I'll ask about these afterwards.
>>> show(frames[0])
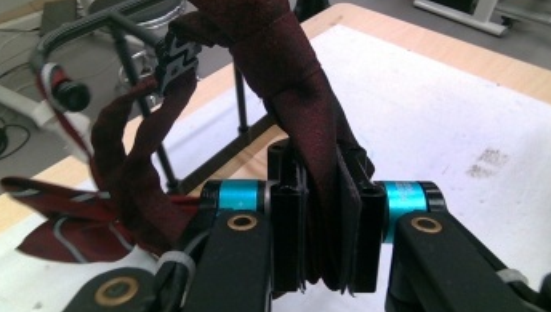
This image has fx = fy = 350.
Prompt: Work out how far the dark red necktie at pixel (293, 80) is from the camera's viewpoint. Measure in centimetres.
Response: 8.8

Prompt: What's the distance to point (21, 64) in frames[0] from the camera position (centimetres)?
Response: 168.5

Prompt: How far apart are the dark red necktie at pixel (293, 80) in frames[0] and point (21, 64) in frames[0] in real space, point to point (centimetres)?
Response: 206.8

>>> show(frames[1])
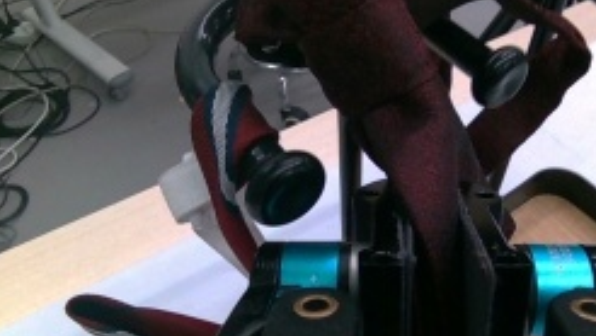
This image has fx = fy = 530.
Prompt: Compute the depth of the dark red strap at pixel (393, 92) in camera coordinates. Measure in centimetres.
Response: 8.5

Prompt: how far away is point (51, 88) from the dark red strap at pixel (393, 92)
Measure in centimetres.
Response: 159.3

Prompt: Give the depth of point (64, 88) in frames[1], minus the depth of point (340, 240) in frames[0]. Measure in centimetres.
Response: 143.4

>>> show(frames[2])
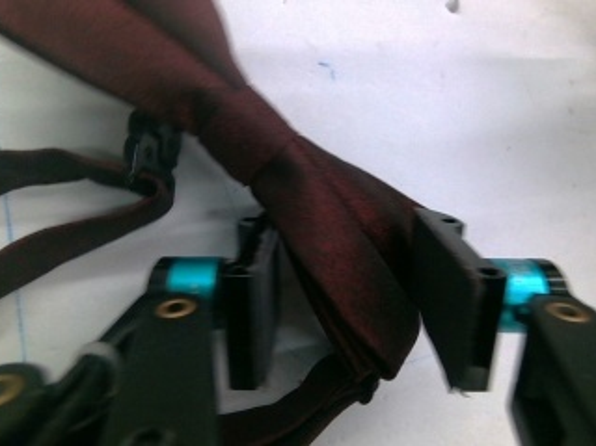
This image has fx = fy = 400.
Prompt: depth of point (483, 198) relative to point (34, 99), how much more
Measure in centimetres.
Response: 2.9

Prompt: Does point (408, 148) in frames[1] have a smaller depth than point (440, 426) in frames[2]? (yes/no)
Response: Yes.

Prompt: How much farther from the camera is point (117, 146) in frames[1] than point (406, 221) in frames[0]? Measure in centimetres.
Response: 128.4

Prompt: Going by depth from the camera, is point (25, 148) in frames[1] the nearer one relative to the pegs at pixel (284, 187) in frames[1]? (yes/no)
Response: No.

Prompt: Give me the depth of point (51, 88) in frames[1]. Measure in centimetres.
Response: 151.9

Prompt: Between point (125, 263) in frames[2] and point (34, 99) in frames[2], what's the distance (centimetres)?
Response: 4.6

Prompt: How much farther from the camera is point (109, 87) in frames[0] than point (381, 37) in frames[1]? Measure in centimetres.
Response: 146.2

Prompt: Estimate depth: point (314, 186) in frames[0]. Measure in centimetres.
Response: 9.0

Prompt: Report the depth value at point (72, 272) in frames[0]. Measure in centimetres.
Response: 28.7

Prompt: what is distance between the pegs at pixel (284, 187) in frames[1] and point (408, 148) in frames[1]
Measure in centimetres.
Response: 2.4

